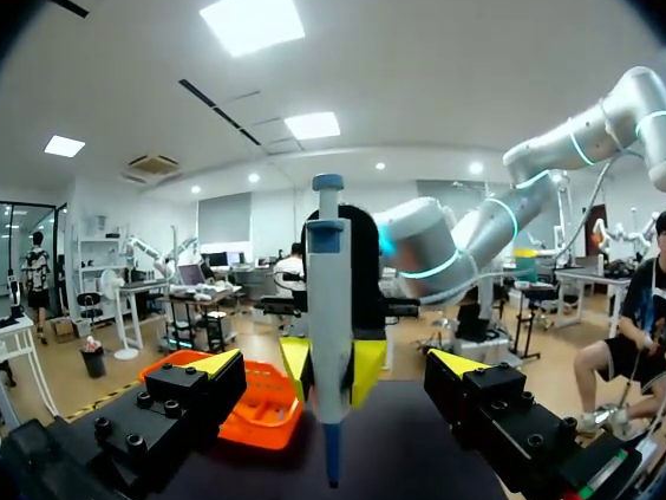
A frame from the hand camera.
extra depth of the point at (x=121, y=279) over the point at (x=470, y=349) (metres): 0.42
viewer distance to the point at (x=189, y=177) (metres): 3.80
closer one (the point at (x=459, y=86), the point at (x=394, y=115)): point at (x=459, y=86)
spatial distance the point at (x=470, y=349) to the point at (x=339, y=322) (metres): 1.93
